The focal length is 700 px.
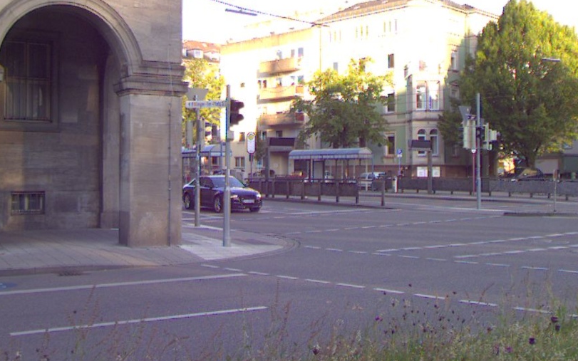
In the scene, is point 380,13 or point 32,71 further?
point 380,13

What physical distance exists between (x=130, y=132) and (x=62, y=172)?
3.57 metres

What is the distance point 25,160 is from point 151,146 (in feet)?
12.9

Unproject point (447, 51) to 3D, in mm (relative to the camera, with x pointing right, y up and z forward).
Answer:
(14867, 11718, 66492)

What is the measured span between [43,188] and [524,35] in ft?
158

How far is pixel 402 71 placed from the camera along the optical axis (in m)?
64.7

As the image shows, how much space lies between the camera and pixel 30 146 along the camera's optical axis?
1678 centimetres

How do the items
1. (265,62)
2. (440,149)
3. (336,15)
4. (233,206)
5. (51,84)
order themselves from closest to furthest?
(51,84), (233,206), (440,149), (336,15), (265,62)

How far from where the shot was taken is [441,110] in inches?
2308

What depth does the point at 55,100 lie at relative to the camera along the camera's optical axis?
17022 millimetres

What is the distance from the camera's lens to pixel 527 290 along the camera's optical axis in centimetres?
933

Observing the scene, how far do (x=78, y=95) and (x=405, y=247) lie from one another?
28.9 ft

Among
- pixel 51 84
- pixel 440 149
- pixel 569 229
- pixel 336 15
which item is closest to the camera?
pixel 51 84

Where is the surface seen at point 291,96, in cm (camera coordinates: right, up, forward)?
(16, 861, 7438)

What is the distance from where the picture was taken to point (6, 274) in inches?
434

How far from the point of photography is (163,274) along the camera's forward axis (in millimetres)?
11067

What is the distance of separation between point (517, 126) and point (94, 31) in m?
45.1

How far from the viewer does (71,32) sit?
1723 cm

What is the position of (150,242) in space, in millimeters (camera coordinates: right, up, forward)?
(-2954, -1257, 14714)

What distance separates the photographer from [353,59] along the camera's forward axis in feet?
205

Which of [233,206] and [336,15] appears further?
[336,15]

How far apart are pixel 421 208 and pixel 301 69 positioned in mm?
48842

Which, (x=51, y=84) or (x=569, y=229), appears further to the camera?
(x=569, y=229)
